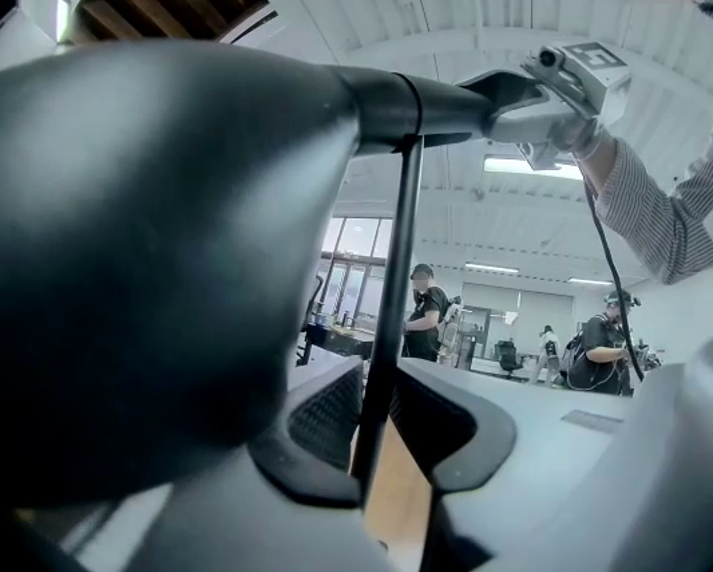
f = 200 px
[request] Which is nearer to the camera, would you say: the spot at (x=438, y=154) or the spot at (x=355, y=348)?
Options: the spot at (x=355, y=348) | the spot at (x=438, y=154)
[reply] the spot at (x=355, y=348)
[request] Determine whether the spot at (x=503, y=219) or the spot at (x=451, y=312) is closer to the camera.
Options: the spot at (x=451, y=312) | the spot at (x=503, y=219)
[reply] the spot at (x=451, y=312)
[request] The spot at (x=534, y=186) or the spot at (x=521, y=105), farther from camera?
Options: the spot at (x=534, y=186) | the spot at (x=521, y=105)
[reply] the spot at (x=534, y=186)
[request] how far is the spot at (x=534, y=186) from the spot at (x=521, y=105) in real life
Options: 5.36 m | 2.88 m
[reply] 2.88 m
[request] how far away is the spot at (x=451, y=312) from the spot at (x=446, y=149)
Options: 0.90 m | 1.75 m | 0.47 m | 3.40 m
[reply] 1.75 m
